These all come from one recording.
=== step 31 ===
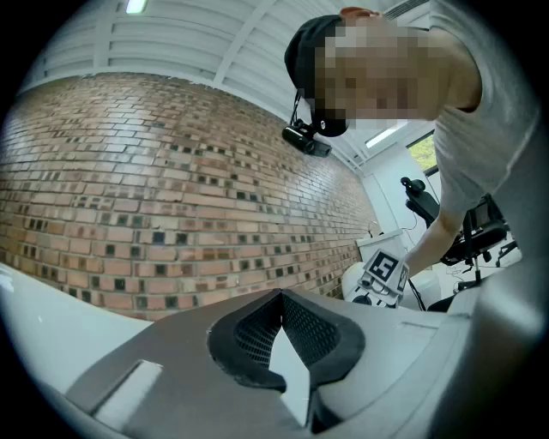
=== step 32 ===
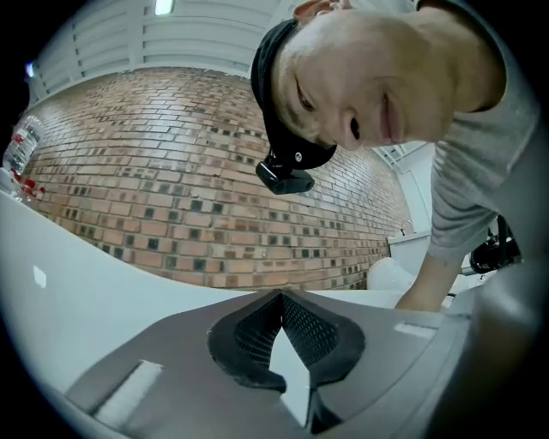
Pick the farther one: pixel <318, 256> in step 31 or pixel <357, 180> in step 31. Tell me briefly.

Pixel <357, 180> in step 31 is more distant.

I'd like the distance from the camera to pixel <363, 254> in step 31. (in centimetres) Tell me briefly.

Maybe 124 cm.

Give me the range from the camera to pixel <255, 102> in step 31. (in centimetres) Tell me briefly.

Approximately 123 cm.

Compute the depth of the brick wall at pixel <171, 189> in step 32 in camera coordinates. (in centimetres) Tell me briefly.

Maybe 47 cm.

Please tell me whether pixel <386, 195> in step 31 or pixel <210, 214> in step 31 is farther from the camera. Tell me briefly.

Pixel <386, 195> in step 31, it's more distant.

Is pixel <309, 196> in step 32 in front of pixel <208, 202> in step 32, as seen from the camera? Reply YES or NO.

NO

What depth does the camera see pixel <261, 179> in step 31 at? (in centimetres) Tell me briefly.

Approximately 81 cm.

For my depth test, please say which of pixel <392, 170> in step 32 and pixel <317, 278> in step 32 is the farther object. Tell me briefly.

Pixel <392, 170> in step 32, I'd say.

